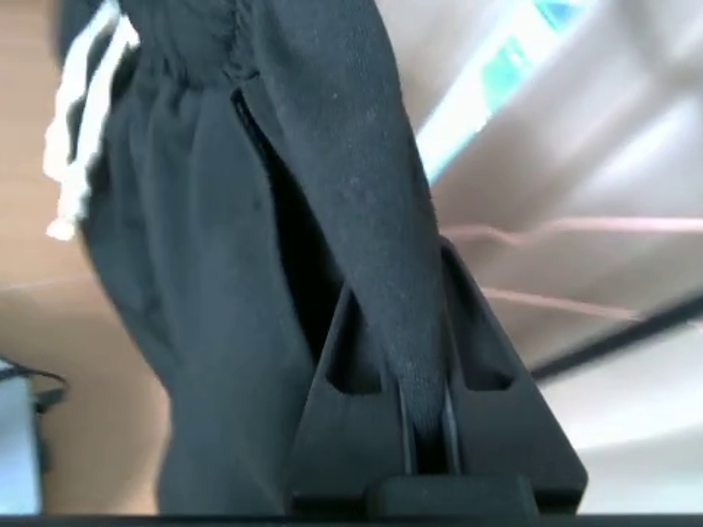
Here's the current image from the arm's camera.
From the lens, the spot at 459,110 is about seventy-seven centimetres away.
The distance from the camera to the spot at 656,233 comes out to fifty-four centimetres.
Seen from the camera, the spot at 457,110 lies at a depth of seventy-eight centimetres.
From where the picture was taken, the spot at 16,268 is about one hundred ten centimetres away.
